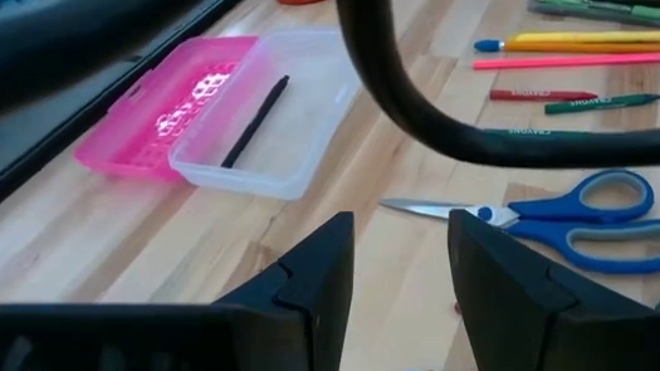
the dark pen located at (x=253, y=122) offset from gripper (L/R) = Left: 12.4 centimetres.
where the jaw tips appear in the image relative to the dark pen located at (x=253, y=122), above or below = Below.
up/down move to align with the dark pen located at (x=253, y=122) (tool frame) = Down: 4.9 centimetres.
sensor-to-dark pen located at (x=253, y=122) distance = 40.9 centimetres.
